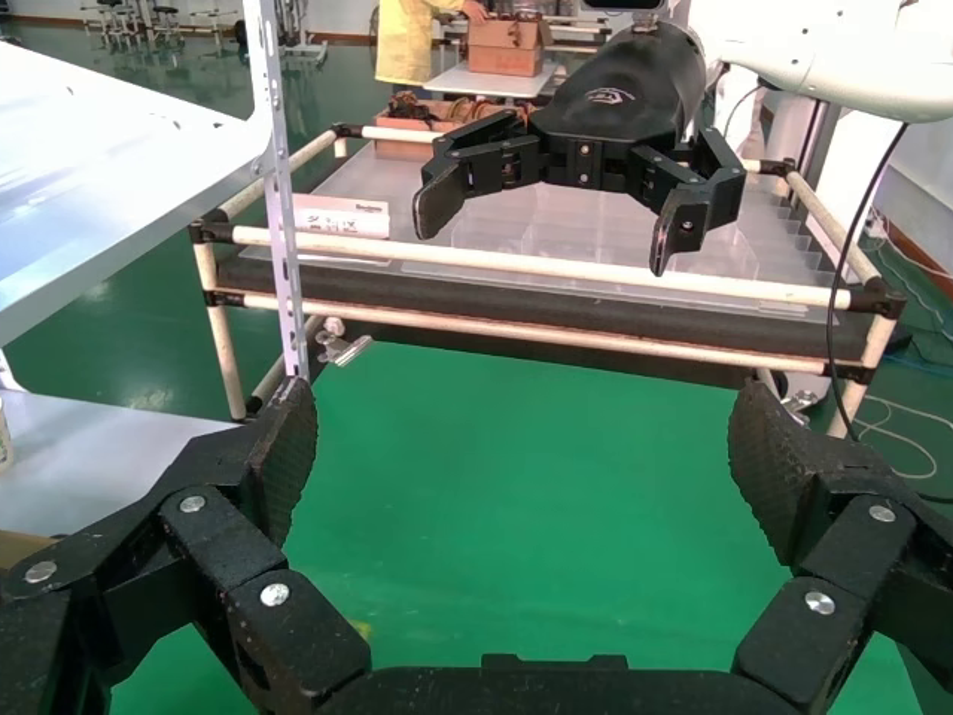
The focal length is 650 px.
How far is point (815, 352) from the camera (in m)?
0.96
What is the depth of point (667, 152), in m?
0.32
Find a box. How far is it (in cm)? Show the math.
Location: (510, 43)
Endpoints: (470, 44), (543, 50)
Size in pixels = √((543 − 470)² + (50 − 44)²) = 73 px
Actual size ≈ 38.3 cm
Depth = focal length × actual size ÷ size in pixels = 650 × 38.3 ÷ 73 = 341.0 cm
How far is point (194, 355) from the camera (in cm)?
225.8
